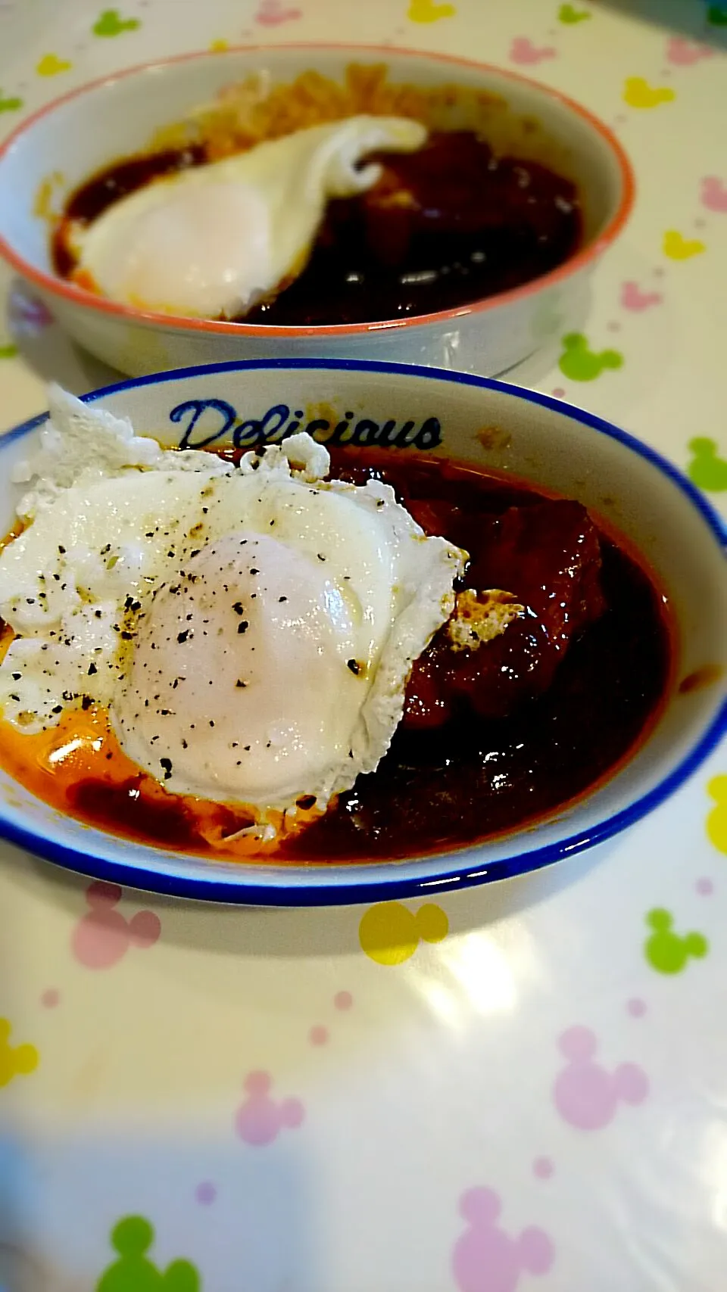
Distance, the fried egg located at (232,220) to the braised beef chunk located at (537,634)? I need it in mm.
194
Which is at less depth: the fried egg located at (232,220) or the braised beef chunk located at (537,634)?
braised beef chunk
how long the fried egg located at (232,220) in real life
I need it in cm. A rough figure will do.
12
